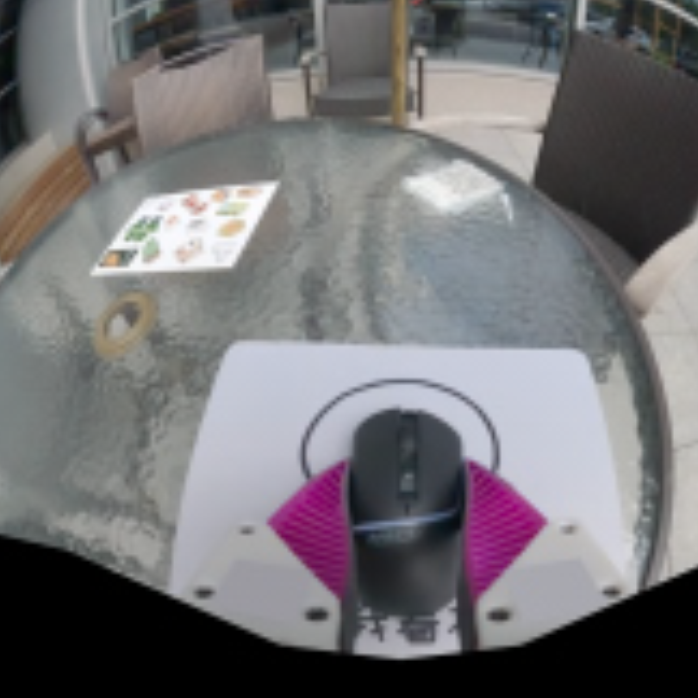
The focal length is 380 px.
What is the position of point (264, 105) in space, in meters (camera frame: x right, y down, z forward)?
(-0.315, -0.806, 1.060)

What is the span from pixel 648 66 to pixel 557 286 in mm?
803

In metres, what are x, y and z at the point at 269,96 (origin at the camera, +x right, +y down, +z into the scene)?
(-0.304, -0.839, 1.052)

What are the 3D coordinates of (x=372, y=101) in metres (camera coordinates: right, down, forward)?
(0.081, -1.247, 1.612)

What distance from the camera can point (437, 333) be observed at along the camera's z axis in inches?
10.45

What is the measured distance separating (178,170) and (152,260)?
0.231 meters

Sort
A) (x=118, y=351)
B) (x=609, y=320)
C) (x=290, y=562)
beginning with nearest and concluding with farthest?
(x=290, y=562) → (x=609, y=320) → (x=118, y=351)

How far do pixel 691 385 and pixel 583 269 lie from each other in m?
1.236

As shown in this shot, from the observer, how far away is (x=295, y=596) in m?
0.074

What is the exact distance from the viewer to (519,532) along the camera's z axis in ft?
0.309

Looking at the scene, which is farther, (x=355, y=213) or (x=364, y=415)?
(x=355, y=213)

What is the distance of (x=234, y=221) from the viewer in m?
0.382

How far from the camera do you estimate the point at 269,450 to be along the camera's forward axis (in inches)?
8.97

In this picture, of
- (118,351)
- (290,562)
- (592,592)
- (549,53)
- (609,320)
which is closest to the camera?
(592,592)

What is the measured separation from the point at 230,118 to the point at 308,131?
766 mm

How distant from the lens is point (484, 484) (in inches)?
4.90

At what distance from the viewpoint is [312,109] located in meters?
1.692

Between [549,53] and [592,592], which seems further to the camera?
[549,53]

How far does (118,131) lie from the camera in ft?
6.010

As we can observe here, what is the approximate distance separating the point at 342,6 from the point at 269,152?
1994mm

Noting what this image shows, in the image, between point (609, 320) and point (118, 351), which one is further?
point (118, 351)

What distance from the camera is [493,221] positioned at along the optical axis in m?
0.338

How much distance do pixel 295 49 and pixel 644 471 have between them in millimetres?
3165
